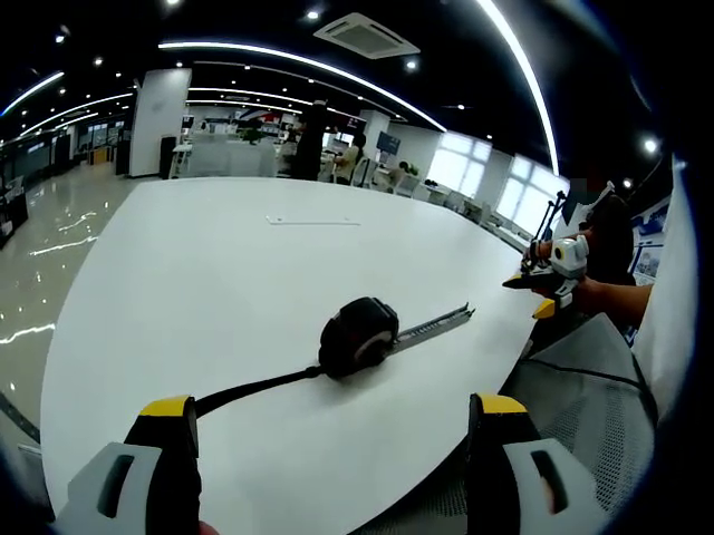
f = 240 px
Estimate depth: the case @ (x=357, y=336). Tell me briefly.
Around 22.1cm.
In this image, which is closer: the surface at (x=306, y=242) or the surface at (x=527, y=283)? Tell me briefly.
Going with the surface at (x=527, y=283).
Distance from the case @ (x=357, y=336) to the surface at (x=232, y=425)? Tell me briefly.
roughly 14.9cm
